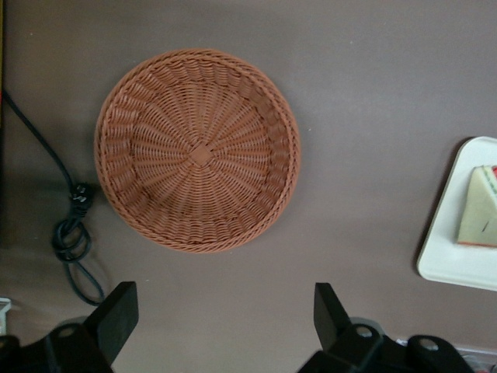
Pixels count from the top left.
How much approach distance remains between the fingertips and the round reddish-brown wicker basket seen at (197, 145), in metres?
Approx. 0.320 m

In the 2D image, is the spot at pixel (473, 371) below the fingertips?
Yes

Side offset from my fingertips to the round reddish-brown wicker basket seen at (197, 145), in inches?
Left: 2.7 in

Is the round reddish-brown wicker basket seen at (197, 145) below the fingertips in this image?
No

